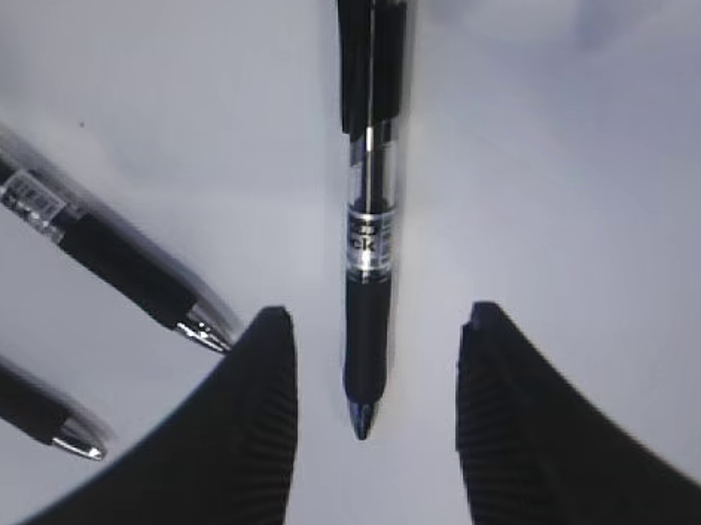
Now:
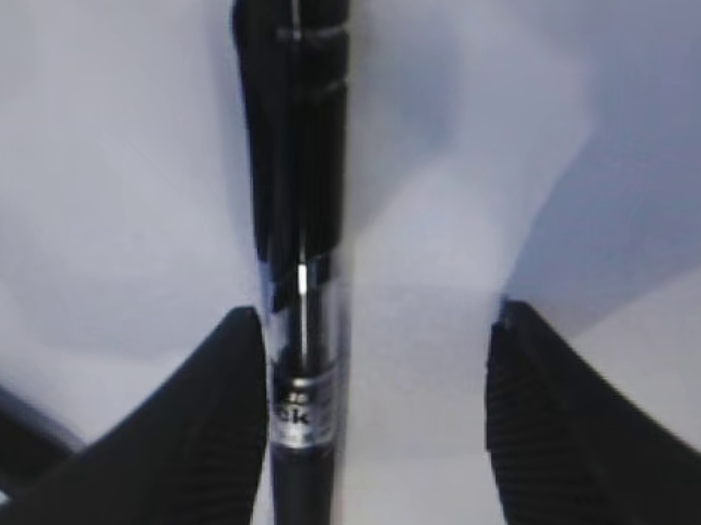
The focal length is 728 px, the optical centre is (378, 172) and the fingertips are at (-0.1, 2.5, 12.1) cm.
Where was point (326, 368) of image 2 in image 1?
[386, 209]
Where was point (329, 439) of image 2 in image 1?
[388, 267]
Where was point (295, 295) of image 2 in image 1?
[364, 153]
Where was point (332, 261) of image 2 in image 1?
[392, 125]
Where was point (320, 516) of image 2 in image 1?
[380, 334]
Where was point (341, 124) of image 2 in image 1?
[402, 29]
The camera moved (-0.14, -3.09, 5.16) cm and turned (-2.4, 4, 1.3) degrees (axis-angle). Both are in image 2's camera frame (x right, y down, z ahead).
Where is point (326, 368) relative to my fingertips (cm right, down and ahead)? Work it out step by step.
Same point in image 1: (386, 209)
Lens distortion: small
Corrected for the turn = (386, 209) rotated by (2.4, -4, -1.3) degrees = (336, 179)
Disparity in y = 179 - 368 = -189 px
Pixels from centre = 179 - 172 = 7 px
Depth = (focal length * move down - pixels from centre * move ahead) / disparity = (728 * (-3.09) - 7 * 5.16) / (-189) = (-2249.52 - 36.12) / (-189) = -2285.64 / (-189) = 12.1 cm
Right of the camera = (x - centre x) * depth / focal length = (326 - 378) * 12.1 / 728 = -0.9 cm
Down from the camera = (y - centre y) * depth / focal length = (368 - 172) * 12.1 / 728 = 3.3 cm
Offset = (right, down, depth) - fingertips = (-0.9, 3.3, 12.1) - (-0.1, 2.5, 12.1) = (-0.8, 0.8, 0.0) cm
Between the fingers? yes
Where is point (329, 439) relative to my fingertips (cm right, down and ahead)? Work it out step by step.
Same point in image 1: (388, 267)
Lens distortion: small
Corrected for the turn = (388, 267) rotated by (2.4, -4, -1.3) degrees = (339, 237)
Disparity in y = 237 - 439 = -202 px
Pixels from centre = 237 - 172 = 65 px
Depth = (focal length * move down - pixels from centre * move ahead) / disparity = (728 * (-3.09) - 65 * 5.16) / (-202) = (-2249.52 - 335.4) / (-202) = -2584.92 / (-202) = 12.8 cm
Right of the camera = (x - centre x) * depth / focal length = (329 - 378) * 12.8 / 728 = -0.9 cm
Down from the camera = (y - centre y) * depth / focal length = (439 - 172) * 12.8 / 728 = 4.7 cm
Offset = (right, down, depth) - fingertips = (-0.9, 4.7, 12.8) - (-0.1, 2.5, 12.1) = (-0.8, 2.2, 0.7) cm
Between the fingers? no
